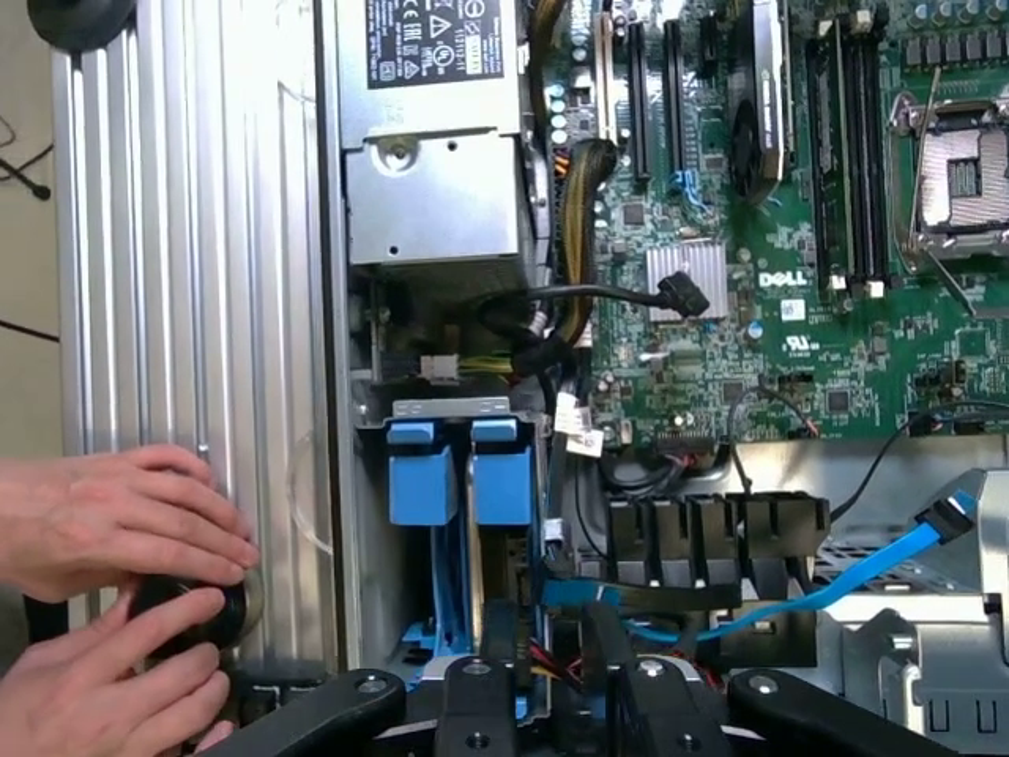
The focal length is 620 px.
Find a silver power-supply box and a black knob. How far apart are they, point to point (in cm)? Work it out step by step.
Silver power-supply box: at (432, 70), depth: about 22.8 cm
Black knob: at (226, 630), depth: about 38.3 cm
Offset across the image: about 30.6 cm
Depth offset = 38.3 - 22.8 = 15.5 cm
Total distance = sqrt(offset across the image^2 + depth offset^2) = sqrt(30.6^2 + 15.5^2) = 34.3 cm
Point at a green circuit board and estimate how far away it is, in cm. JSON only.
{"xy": [863, 361], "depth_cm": 35.7}
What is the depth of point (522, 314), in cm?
37.8
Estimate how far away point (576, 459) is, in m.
0.38
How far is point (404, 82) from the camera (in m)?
0.23
